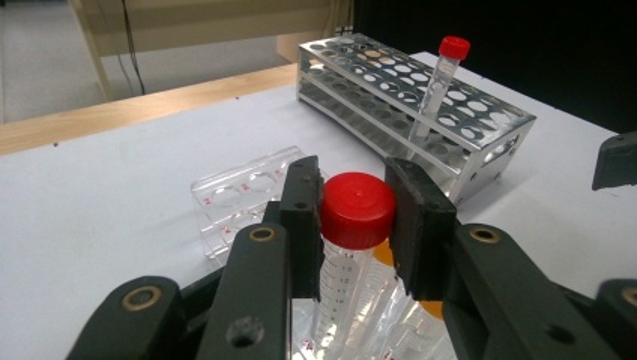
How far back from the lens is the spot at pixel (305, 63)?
39.3 centimeters
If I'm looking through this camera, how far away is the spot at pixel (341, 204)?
8.7 centimeters
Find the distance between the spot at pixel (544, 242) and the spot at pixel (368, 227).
27.2 centimeters
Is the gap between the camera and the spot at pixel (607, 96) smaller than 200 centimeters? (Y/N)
Y
